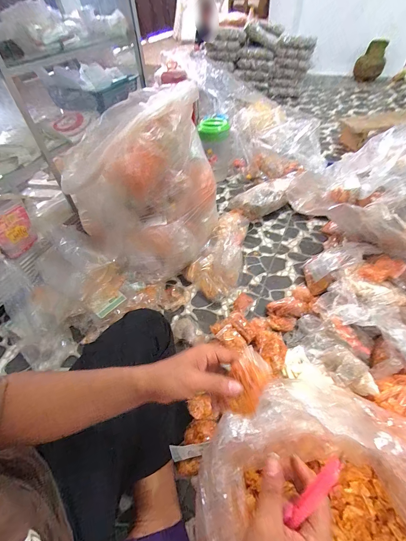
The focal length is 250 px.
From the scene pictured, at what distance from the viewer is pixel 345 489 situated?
425mm

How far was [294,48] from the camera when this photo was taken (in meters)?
1.994

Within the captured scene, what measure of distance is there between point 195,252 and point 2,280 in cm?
59.5

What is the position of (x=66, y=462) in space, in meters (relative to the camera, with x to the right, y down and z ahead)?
(-0.232, 0.326, 0.421)

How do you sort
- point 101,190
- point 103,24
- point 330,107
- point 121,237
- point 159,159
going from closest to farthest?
point 159,159 < point 101,190 < point 121,237 < point 103,24 < point 330,107

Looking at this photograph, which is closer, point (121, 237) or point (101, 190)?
point (101, 190)

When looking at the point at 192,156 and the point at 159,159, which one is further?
the point at 192,156

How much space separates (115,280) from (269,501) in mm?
647

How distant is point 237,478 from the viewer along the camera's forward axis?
1.247 feet

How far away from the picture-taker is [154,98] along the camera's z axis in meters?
0.590

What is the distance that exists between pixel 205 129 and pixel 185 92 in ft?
1.927

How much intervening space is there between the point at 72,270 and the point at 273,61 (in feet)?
7.886

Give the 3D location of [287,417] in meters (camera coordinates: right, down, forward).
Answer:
(0.155, 0.270, 0.456)

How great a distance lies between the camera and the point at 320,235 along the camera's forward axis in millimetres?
1024

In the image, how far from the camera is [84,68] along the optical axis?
0.908m

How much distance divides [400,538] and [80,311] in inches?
30.48

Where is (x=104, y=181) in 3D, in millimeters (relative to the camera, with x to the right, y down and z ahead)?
(-261, -234, 662)

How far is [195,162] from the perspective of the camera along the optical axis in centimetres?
73.1

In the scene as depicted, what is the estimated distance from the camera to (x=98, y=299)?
736mm

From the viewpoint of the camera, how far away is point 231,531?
1.090ft

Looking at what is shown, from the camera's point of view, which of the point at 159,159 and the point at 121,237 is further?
the point at 121,237

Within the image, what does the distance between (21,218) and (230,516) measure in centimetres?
90.4

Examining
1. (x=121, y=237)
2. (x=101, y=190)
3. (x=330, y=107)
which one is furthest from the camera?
(x=330, y=107)
